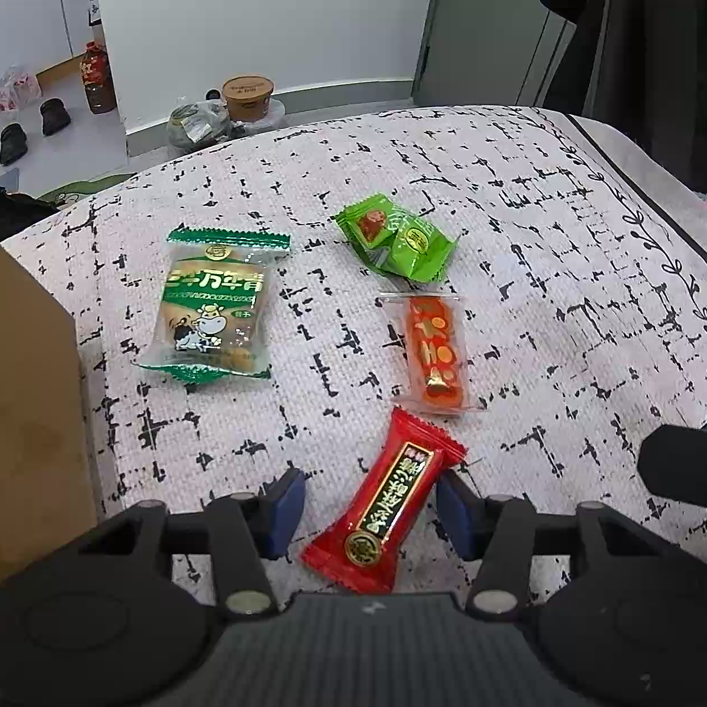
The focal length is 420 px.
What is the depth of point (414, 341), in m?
0.174
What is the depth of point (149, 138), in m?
0.934
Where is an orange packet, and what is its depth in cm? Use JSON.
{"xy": [434, 353], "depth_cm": 16.7}
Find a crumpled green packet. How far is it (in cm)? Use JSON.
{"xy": [397, 238], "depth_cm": 19.0}
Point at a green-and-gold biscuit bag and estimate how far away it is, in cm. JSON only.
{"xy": [213, 311], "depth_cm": 17.3}
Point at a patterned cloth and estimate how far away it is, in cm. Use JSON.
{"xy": [576, 295], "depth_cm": 19.7}
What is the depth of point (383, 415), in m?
0.178
